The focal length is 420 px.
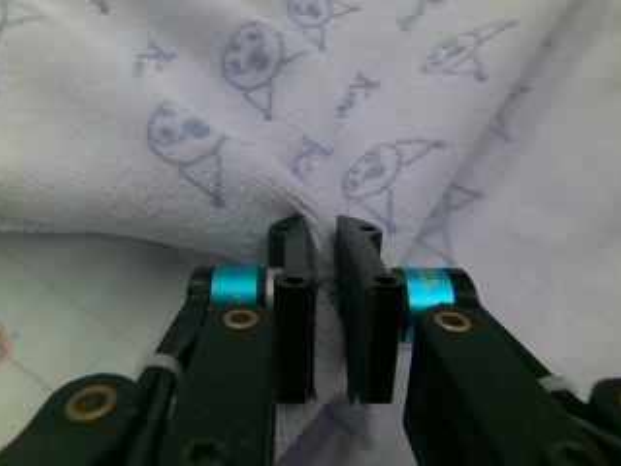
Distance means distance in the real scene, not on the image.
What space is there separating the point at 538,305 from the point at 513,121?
6.0 centimetres

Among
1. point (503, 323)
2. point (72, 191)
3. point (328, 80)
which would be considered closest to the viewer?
point (72, 191)

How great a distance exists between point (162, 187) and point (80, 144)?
0.02m

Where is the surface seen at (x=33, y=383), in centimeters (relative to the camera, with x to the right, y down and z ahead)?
(-6.9, 3.7, 9.9)

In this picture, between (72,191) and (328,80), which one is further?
(328,80)

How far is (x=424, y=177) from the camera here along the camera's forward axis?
11.6 cm

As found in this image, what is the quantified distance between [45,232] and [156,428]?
0.277ft

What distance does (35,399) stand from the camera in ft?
0.32

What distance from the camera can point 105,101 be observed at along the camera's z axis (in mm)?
96

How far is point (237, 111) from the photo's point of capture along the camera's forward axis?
12.1 centimetres

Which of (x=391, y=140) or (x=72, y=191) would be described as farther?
(x=391, y=140)

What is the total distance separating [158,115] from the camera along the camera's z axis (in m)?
0.10

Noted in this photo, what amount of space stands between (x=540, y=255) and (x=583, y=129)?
0.06 metres

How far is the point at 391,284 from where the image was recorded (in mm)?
78

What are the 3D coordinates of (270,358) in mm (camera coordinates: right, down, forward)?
(-6, 18, 61)

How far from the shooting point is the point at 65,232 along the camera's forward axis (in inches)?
4.46

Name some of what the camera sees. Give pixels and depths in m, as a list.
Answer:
- towel (160, 117): 0.097 m

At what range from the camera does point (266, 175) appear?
9.6 centimetres
